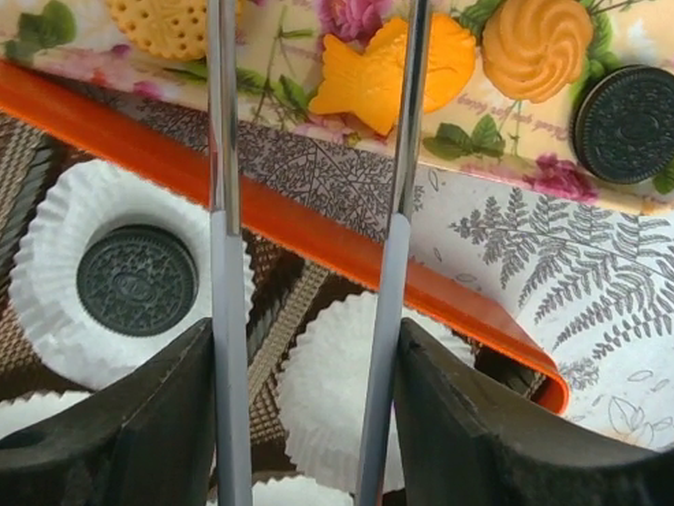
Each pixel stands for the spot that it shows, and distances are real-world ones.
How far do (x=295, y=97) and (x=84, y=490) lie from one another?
19.1 centimetres

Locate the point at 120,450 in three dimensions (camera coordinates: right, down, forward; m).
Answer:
(-0.026, 0.023, 0.069)

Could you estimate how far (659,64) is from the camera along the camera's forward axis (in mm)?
244

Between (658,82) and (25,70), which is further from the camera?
(658,82)

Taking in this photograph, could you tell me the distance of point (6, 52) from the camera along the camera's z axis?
0.196m

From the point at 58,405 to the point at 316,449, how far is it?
11.2 cm

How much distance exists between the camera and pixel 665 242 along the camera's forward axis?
0.275 metres

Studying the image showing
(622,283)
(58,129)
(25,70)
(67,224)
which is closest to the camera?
(58,129)

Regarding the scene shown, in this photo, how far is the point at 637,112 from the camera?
23.6 centimetres

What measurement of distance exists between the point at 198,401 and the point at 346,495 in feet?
0.630

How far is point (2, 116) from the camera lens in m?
0.215

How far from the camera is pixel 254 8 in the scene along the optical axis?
21.5cm

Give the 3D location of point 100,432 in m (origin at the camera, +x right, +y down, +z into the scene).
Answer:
(-0.030, 0.023, 0.074)

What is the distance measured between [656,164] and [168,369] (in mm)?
221

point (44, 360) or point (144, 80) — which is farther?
point (44, 360)

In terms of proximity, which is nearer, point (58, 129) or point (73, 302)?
point (58, 129)

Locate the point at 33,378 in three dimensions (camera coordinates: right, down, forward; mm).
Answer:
(-128, 53, 241)

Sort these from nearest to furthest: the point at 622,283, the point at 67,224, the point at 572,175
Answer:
the point at 67,224
the point at 572,175
the point at 622,283

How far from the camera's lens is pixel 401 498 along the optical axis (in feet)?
0.914

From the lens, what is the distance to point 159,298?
0.767 feet

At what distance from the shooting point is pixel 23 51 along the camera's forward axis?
200 mm

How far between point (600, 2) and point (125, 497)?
24.1 cm

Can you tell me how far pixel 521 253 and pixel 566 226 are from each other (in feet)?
0.075
